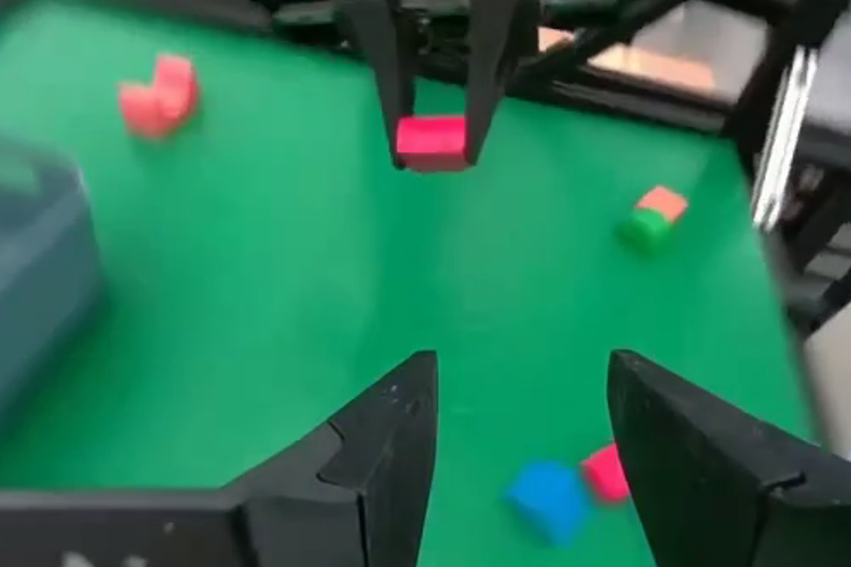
<question>If the small blue cube located at (x=550, y=499) and the green block located at (x=644, y=230) swapped places, would the small blue cube located at (x=550, y=499) end up farther from the camera than it is now? Answer in JSON.</question>
<answer>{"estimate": "yes"}</answer>
<question>Using screen coordinates where y increases downward, is the dy needed to move a cursor from the pink block located at (x=603, y=470) to the green block located at (x=644, y=230) positive or negative? Answer in JSON.</question>
<answer>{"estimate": "negative"}</answer>
